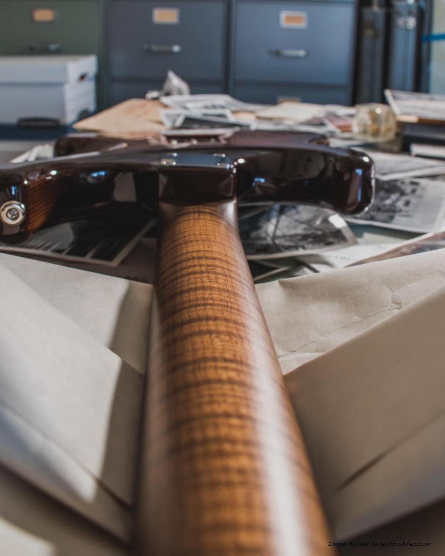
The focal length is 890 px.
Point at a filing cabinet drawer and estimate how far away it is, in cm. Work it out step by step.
Pixel: (290, 93)
Edge pixels: (234, 91), (349, 96)
Size in the image = sqrt((349 - 234)^2 + (96 - 91)^2) = 115 px
Real size: about 38.7 cm
Depth = focal length * real size / size in the image = 890 * 38.7 / 115 = 299.5 cm
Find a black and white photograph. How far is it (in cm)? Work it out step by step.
Pixel: (290, 230)
Edge pixels: (239, 228), (350, 230)
Size in the image = sqrt((350 - 239)^2 + (230 - 228)^2) = 111 px
Real size: about 16.4 cm
Depth = focal length * real size / size in the image = 890 * 16.4 / 111 = 131.5 cm
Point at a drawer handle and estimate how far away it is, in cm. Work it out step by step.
Pixel: (162, 49)
Edge pixels: (142, 47), (181, 49)
Size in the image = sqrt((181 - 142)^2 + (49 - 47)^2) = 39 px
Real size: about 12.8 cm
Depth = focal length * real size / size in the image = 890 * 12.8 / 39 = 292.1 cm
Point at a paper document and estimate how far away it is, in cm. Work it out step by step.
Pixel: (207, 102)
Edge pixels: (161, 100), (260, 107)
Size in the image = sqrt((260 - 161)^2 + (107 - 100)^2) = 99 px
Real size: about 22.7 cm
Depth = focal length * real size / size in the image = 890 * 22.7 / 99 = 204.1 cm
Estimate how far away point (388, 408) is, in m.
1.032
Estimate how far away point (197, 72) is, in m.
2.951
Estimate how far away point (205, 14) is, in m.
2.895
